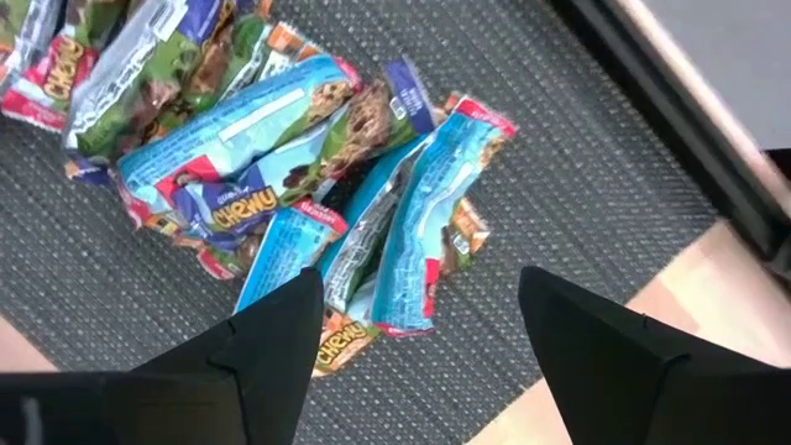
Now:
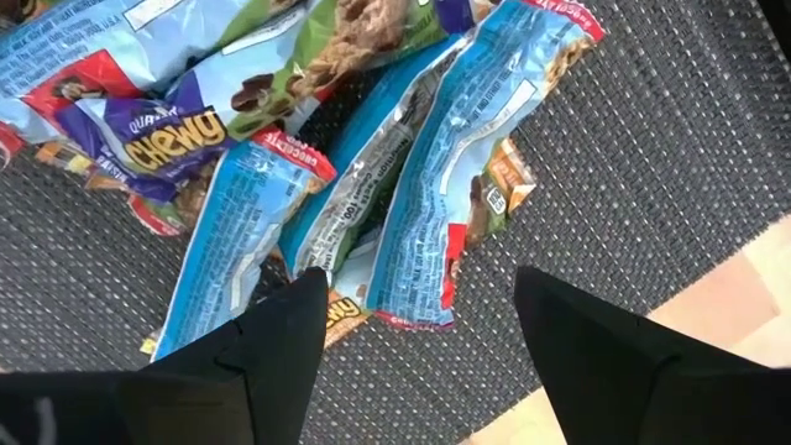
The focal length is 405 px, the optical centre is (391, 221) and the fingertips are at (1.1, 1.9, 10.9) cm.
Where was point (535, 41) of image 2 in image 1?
[471, 138]
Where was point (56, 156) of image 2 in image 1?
[157, 224]
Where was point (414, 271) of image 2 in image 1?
[402, 290]
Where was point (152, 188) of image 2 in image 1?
[224, 241]
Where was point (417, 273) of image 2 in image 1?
[404, 291]
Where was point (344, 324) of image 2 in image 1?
[354, 344]
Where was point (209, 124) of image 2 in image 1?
[268, 196]
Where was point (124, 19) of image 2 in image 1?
[217, 136]
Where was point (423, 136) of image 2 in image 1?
[404, 199]
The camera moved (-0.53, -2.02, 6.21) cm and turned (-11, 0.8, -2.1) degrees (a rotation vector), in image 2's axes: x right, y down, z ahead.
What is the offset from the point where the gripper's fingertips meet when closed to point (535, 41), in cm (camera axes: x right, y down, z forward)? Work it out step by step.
Match in image 1: (471, 138)
Lens distortion: small
Corrected for the turn = (471, 138) rotated by (11, -0.8, 2.1) degrees = (474, 56)
Parallax in x = 474 - 535 = -61 px
Pixels from centre = 474 - 391 = 83 px
Depth = (focal length × move right - pixels from centre × move ahead) / parallax = (405 × (-0.53) - 83 × 6.21) / (-61) = (-214.65 - 515.43) / (-61) = -730.08 / (-61) = 12.0 cm
Right of the camera = (x - centre x) × depth / focal length = (535 - 391) × 12.0 / 405 = 4.3 cm
Down from the camera = (y - centre y) × depth / focal length = (41 - 221) × 12.0 / 405 = -5.3 cm
Offset = (right, down, depth) - fingertips = (4.3, -5.3, 12.0) - (1.1, 1.9, 10.9) = (3.2, -7.2, 1.1) cm
Would closing now pinch that exact spot? no
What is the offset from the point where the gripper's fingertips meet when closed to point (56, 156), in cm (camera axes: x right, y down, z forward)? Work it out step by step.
Match in image 1: (157, 224)
Lens distortion: small
Corrected for the turn = (157, 224) rotated by (11, -0.8, 2.1) degrees = (146, 136)
Parallax in x = 146 - 56 = 90 px
Pixels from centre = 146 - 391 = -245 px
Depth = (focal length × move right - pixels from centre × move ahead) / parallax = (405 × (-0.53) - (-245) × 6.21) / 90 = (-214.65 - (-1521.45)) / 90 = 1306.8 / 90 = 14.5 cm
Right of the camera ≈ -12.2 cm
Down from the camera ≈ -2.3 cm
Offset = (right, down, depth) - fingertips = (-12.2, -2.3, 14.5) - (1.1, 1.9, 10.9) = (-13.3, -4.2, 3.6) cm
Would closing now pinch that exact spot? no
